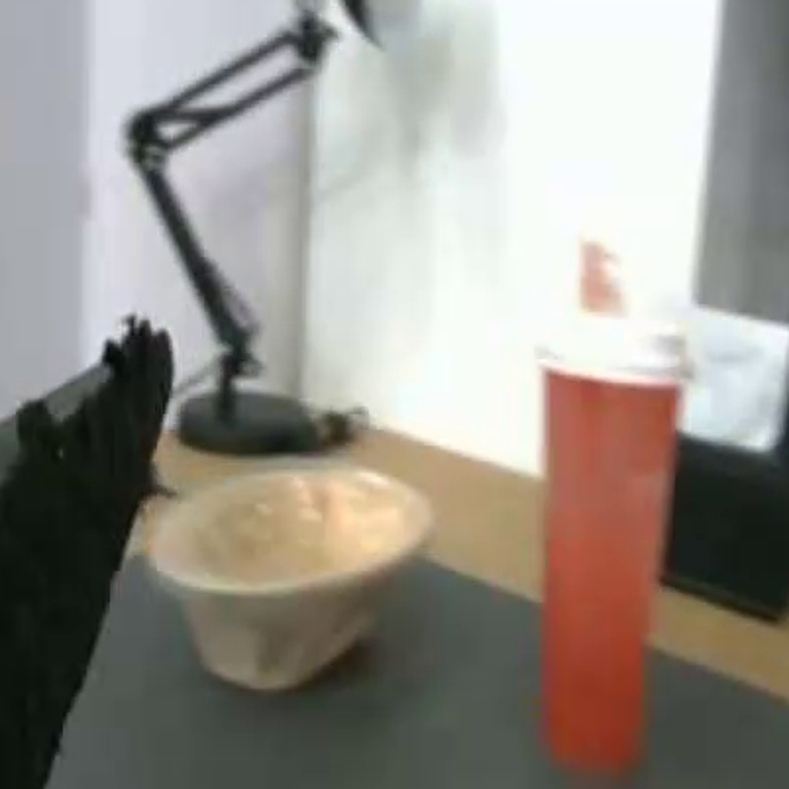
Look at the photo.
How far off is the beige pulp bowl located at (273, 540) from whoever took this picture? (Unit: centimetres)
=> 66.9cm.
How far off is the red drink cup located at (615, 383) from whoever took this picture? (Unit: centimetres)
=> 50.2cm.
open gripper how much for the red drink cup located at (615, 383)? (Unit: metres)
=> 0.064m.
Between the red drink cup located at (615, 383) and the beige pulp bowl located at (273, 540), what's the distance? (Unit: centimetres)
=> 28.7cm.
